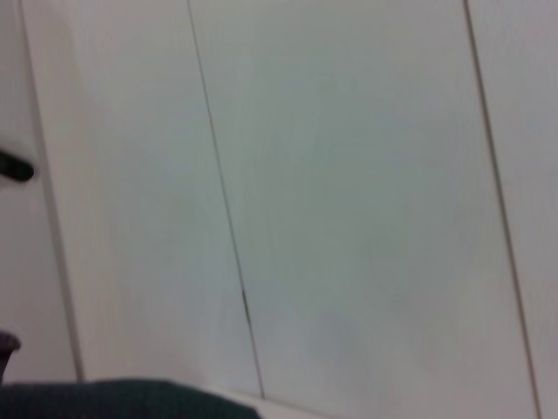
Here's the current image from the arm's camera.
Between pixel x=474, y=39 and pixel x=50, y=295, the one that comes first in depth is pixel x=474, y=39.
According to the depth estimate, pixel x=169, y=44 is 77.2 cm from the camera.
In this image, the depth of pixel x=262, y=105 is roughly 63.0 cm.
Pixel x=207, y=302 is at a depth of 79.3 cm.
